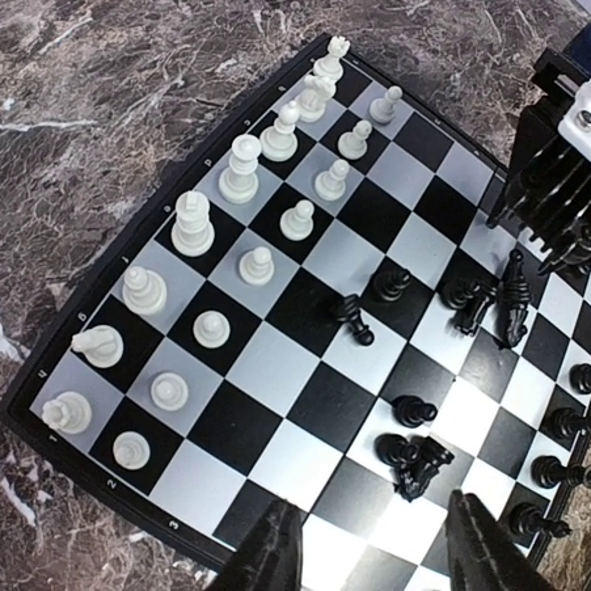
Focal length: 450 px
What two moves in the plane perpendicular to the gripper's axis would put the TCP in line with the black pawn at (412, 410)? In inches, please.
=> 0.7 inches to the right, 2.0 inches down
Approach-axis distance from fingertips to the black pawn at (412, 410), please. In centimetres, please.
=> 9.8 centimetres
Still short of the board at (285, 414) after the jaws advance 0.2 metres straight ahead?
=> no
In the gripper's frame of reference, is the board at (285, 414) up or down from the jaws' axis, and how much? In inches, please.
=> 1.8 inches down
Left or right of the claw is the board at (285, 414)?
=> left
